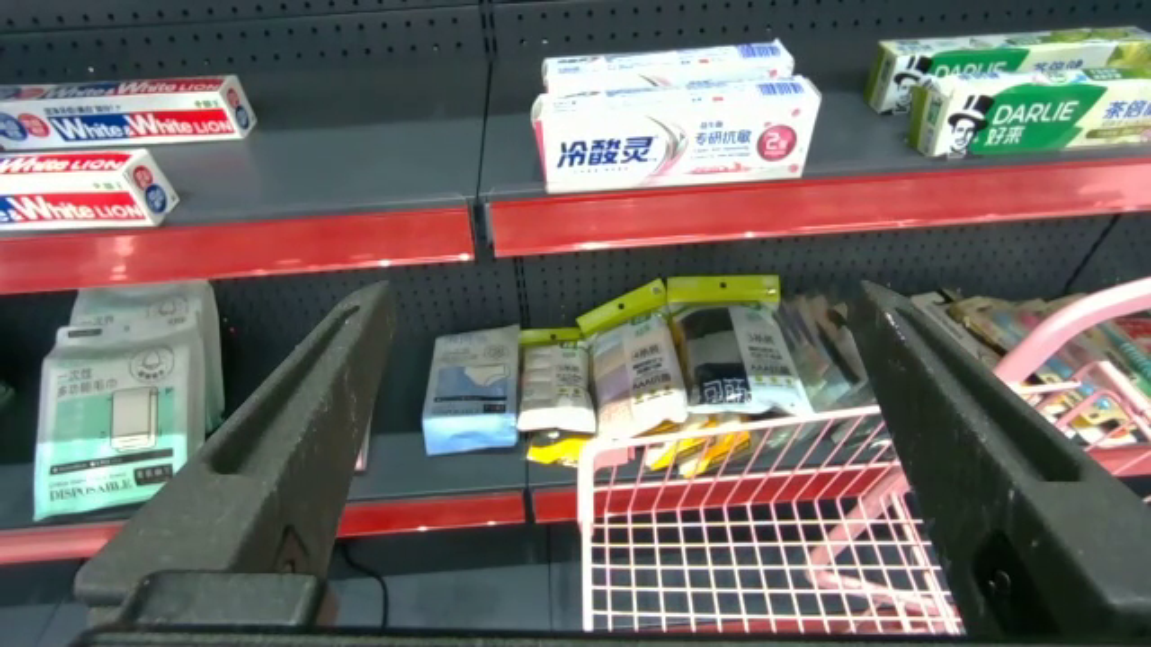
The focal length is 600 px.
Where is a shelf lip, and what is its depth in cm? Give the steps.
Pixel: (1056, 189)
Edge pixels: (818, 178), (822, 232)
Span in pixels = √((822 - 818)² + (232 - 178)²) = 54 px
Real span ≈ 3.9 cm
Distance from the camera = focal length × real span / span in pixels = 600 × 3.9 / 54 = 43.3 cm
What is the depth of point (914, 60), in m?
0.483
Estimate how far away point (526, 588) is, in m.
1.042
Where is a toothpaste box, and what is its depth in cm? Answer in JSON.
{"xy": [166, 110], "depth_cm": 50.0}
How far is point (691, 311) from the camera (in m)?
0.814
